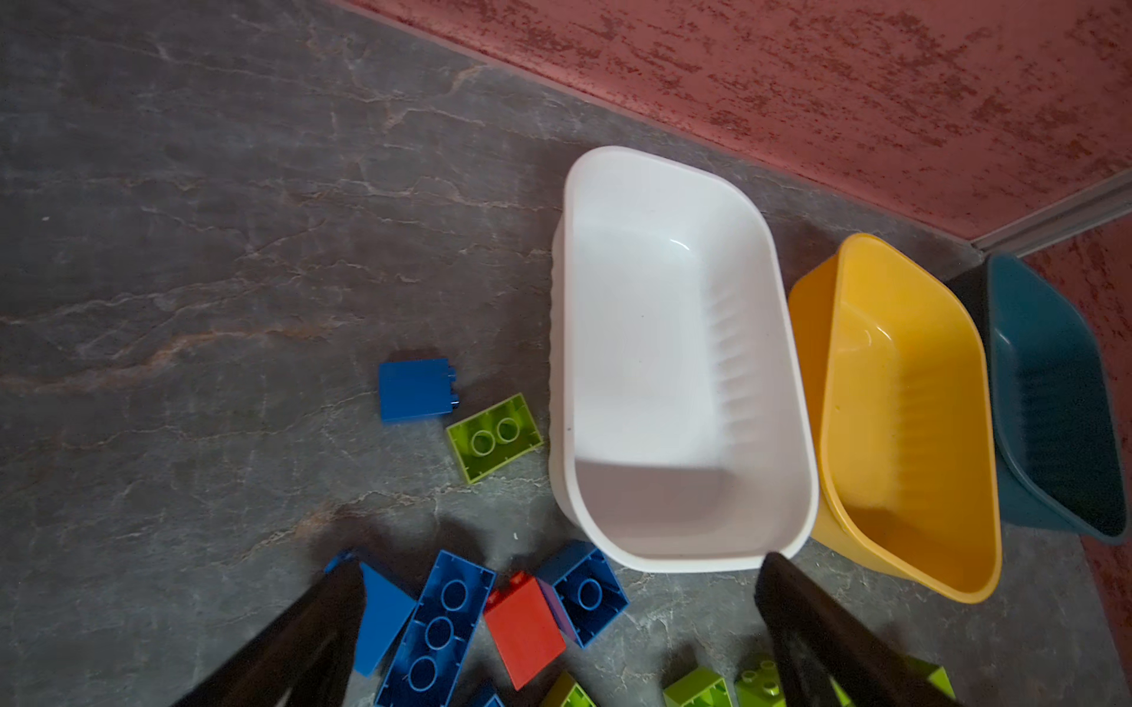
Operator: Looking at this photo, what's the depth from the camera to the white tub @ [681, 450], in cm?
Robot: 28.8 centimeters
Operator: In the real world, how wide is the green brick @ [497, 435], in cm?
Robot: 3.1 centimeters
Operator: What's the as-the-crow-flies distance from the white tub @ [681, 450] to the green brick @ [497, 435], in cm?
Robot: 13.8 centimeters
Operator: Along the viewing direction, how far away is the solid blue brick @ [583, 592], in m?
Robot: 0.211 meters
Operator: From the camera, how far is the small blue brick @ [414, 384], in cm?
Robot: 23.0 centimeters
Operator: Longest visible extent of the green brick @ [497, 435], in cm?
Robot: 4.8 centimeters
